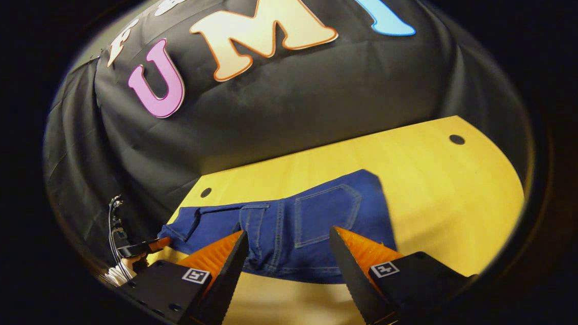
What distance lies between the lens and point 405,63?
0.980ft

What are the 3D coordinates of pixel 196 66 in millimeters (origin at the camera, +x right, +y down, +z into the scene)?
(-284, -338, 366)

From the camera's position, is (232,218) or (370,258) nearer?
(370,258)

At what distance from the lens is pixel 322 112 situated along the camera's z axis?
451mm

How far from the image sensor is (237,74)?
0.392 metres

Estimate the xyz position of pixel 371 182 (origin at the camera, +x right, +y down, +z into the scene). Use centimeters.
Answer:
(15.5, 4.3, 28.0)

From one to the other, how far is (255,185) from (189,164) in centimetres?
35.3

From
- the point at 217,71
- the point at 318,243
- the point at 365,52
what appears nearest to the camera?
the point at 318,243

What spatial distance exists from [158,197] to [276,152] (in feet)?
2.787

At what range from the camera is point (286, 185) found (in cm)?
47.2

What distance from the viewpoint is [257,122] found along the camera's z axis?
1.615ft

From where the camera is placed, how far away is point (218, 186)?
58.7 cm

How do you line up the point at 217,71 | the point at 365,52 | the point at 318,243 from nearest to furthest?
the point at 318,243
the point at 365,52
the point at 217,71

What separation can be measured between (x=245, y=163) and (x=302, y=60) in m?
0.451

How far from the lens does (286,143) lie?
53.6cm

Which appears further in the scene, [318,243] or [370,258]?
[318,243]

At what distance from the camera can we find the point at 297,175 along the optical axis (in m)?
0.492

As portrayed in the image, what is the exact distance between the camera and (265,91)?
426 millimetres

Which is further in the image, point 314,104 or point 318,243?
point 314,104

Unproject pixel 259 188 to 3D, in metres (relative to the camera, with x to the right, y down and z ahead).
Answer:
(-0.091, 0.091, 0.498)

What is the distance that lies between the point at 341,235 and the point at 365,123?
0.433m

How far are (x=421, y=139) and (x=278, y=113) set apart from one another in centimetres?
46.4

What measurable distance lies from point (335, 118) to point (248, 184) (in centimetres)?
36.6
